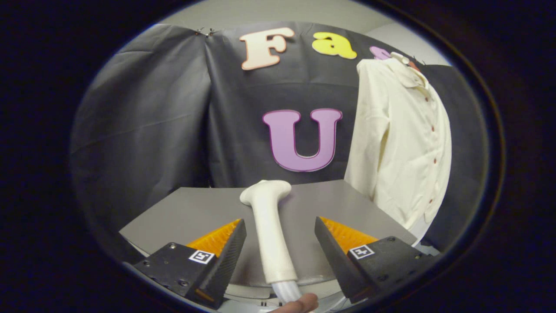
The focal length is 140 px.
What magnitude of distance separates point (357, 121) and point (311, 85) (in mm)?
312

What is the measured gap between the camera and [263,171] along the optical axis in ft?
1.97

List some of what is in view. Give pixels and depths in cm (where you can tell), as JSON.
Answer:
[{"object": "black cloth wall", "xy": [152, 121]}, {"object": "grey counter", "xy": [182, 213], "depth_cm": 21.5}]

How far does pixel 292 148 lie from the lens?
574 millimetres

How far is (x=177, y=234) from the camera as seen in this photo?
153mm

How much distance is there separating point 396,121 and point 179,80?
25.32 inches

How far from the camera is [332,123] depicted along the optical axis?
52.5 cm

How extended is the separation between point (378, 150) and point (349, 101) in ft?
1.29

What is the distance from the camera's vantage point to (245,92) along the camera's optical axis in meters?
0.48

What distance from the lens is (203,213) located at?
0.740ft

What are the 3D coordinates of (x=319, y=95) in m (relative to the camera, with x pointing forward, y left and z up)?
(0.491, -0.155, 0.303)

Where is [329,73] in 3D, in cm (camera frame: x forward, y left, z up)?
(45.9, -20.4, 42.8)

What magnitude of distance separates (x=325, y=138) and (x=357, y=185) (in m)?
0.30

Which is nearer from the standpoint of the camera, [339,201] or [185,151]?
[339,201]

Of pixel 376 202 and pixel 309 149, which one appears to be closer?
pixel 376 202

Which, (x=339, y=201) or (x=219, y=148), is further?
(x=219, y=148)

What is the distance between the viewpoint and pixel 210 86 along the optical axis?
1.395 feet

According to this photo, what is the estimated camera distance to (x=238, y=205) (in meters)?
0.26
